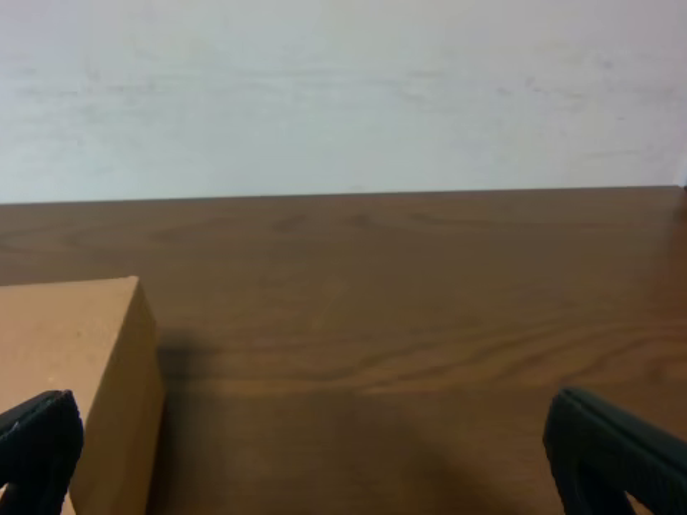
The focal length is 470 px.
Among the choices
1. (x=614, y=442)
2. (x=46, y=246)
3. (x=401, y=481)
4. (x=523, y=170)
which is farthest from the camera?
(x=523, y=170)

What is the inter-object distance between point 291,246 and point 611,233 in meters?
0.365

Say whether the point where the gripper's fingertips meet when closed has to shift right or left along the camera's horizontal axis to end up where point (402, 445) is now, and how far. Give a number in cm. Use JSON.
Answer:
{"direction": "right", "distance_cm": 4.5}

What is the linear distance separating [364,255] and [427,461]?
24.6 centimetres

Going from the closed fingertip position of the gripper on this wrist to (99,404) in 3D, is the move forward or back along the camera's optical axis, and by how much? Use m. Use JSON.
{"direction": "forward", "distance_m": 0.090}

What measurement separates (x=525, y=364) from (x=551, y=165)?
37.7cm

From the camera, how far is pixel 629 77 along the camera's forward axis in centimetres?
59.7

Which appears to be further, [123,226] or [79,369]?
[123,226]

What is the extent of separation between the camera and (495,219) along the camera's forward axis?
576 millimetres

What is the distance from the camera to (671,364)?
0.369m

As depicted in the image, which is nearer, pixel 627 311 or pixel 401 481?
pixel 401 481

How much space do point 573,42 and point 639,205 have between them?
22.3 cm

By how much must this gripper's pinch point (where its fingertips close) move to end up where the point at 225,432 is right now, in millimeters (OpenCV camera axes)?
(-67, 78, 198)

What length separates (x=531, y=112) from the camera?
605 millimetres

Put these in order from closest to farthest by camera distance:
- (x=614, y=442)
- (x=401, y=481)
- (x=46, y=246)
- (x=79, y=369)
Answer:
(x=614, y=442) → (x=79, y=369) → (x=401, y=481) → (x=46, y=246)

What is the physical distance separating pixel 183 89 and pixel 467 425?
1.546ft

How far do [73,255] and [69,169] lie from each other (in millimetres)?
163

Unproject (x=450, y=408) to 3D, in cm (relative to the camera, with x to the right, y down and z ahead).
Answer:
(7.1, 10.2, 32.0)

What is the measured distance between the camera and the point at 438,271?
47.1 centimetres

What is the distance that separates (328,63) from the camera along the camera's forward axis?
54.5 cm

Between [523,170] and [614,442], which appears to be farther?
[523,170]

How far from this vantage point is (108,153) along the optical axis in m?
0.565

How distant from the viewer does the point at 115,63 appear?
51.4 centimetres

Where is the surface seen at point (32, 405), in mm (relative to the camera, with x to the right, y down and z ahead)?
(-55, 26, 77)

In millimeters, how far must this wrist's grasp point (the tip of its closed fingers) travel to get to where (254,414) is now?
229

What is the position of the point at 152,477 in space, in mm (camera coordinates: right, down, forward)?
(-112, 129, 262)

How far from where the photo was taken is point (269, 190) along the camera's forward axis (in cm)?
61.8
